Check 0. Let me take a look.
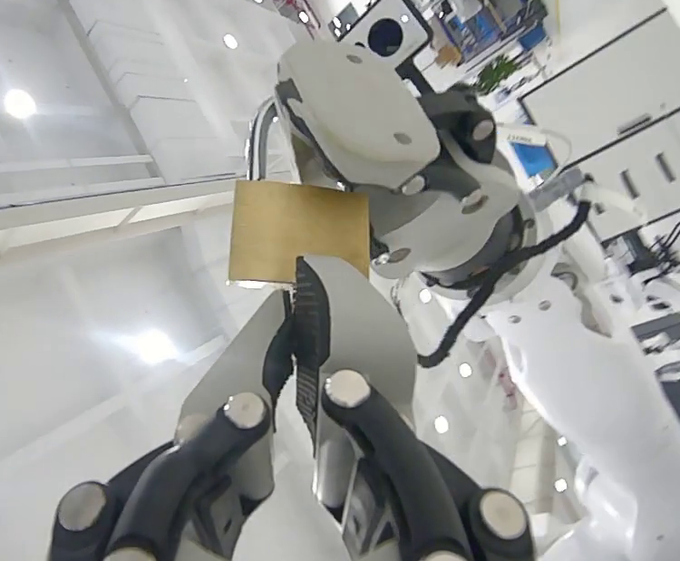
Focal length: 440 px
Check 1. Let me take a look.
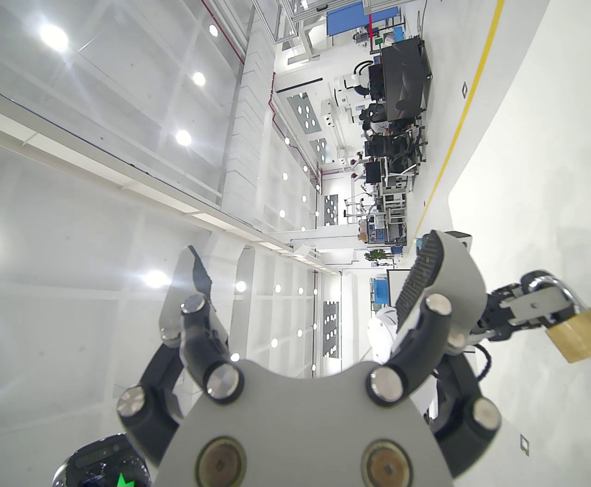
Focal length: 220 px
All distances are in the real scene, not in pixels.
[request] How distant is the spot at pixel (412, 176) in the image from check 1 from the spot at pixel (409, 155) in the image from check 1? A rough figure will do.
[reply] 1.0 m.
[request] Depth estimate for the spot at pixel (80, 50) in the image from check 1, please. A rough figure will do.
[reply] 2.6 m.
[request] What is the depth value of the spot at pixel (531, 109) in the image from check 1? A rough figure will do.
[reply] 0.3 m.
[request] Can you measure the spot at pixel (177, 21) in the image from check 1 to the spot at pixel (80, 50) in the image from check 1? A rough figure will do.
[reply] 2.0 m.
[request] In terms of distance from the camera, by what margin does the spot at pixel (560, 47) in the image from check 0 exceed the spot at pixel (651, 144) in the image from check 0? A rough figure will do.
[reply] 3.6 m.
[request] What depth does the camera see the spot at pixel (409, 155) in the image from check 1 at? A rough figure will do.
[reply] 4.3 m.
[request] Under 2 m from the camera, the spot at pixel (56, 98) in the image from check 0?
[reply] No.
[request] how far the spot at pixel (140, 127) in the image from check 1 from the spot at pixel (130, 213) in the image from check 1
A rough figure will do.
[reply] 1.4 m.
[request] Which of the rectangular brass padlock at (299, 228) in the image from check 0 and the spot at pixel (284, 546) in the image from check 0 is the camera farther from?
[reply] The spot at pixel (284, 546) in the image from check 0.
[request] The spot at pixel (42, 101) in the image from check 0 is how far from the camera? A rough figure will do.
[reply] 3.5 m.
